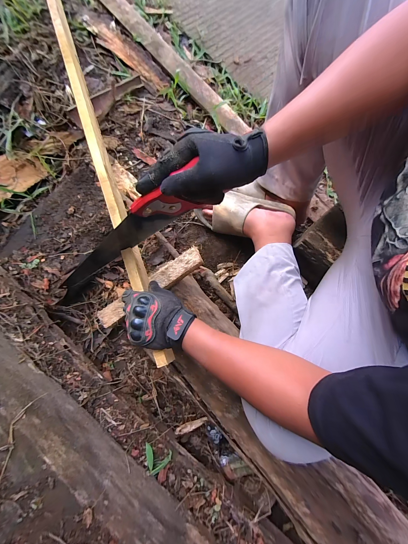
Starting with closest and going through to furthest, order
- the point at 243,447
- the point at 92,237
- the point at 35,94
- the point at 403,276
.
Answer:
the point at 403,276
the point at 243,447
the point at 92,237
the point at 35,94

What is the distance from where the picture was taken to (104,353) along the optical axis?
0.64m

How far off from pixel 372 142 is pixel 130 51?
86.6 cm

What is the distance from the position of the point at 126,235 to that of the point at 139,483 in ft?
1.58

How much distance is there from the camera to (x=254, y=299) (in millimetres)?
474

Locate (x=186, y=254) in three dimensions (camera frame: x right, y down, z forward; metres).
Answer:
(-0.038, -0.039, 0.492)

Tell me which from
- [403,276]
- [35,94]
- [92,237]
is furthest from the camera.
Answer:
[35,94]

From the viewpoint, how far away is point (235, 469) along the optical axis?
585 mm

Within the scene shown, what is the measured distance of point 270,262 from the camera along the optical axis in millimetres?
490

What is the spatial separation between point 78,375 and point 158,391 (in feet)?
0.76

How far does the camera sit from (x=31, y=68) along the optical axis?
0.74 metres

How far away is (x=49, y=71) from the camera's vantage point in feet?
2.42

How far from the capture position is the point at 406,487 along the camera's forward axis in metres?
0.17

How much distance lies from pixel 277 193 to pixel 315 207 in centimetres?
19.7

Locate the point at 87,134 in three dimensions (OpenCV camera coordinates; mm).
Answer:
(-279, -332, 533)

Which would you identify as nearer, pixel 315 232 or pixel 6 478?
pixel 6 478

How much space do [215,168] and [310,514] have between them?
668 millimetres

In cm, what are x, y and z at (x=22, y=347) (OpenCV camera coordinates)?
(-40.9, 17.1, 49.6)

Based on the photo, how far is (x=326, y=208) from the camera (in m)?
0.70

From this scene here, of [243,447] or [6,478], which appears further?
[243,447]

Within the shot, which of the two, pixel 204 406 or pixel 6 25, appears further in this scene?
pixel 6 25

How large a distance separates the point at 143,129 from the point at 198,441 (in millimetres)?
985

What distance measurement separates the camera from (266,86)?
29.75 inches
